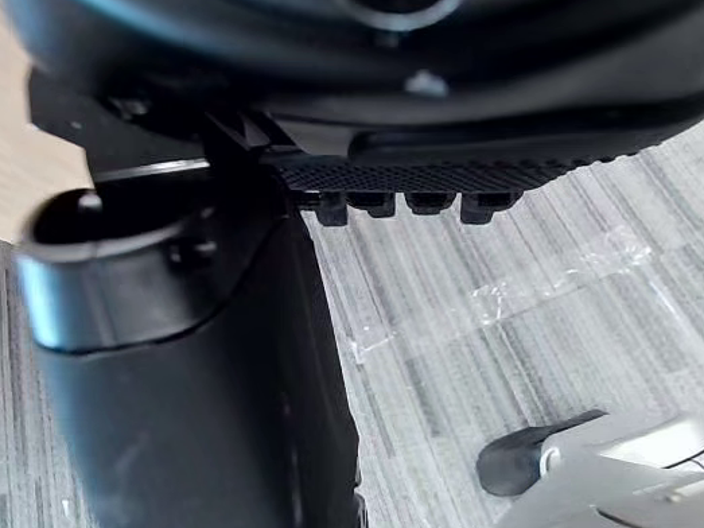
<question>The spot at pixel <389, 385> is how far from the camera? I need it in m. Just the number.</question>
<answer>0.597</answer>
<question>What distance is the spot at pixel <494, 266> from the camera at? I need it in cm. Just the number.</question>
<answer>61.3</answer>
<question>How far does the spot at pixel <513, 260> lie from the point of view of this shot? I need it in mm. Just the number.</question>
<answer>607</answer>
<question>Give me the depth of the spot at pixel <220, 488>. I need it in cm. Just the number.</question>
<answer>5.0</answer>
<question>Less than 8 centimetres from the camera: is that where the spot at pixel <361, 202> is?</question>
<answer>no</answer>
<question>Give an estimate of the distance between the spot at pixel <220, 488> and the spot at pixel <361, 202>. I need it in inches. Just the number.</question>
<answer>2.7</answer>
